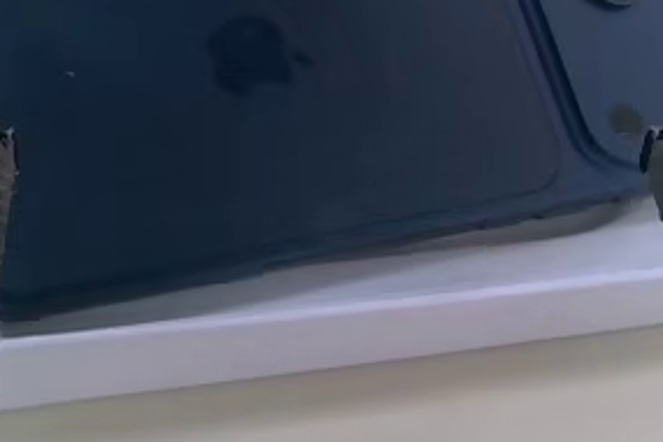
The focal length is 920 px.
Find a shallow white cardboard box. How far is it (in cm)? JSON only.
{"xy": [364, 308], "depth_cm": 15.8}
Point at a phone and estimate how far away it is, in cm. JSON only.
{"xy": [254, 75], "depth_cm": 16.9}
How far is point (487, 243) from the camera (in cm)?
17.8
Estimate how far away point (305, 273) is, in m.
0.165
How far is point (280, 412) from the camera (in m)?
0.152
